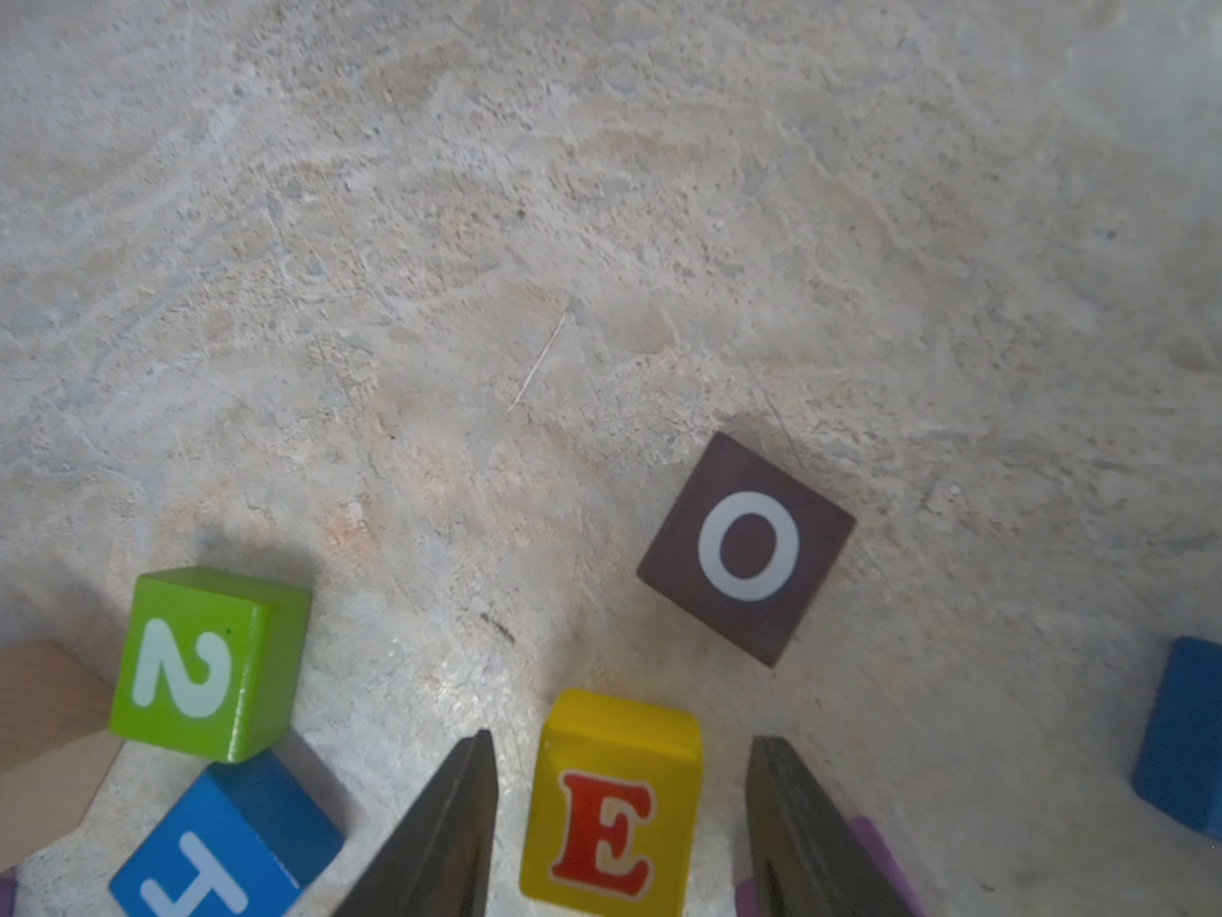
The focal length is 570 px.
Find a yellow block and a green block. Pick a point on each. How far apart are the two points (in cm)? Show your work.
Yellow block: pixel (621, 752), depth: about 10.0 cm
Green block: pixel (218, 628), depth: about 11.4 cm
Difference across the image: about 8.2 cm
Depth difference = 11.4 - 10.0 = 1.4 cm
Straight-line distance = sqrt(difference across the image^2 + depth difference^2) = sqrt(8.2^2 + 1.4^2) = 8.3 cm
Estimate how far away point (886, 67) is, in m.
0.128
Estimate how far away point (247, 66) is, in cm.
13.8
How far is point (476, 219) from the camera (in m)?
0.133
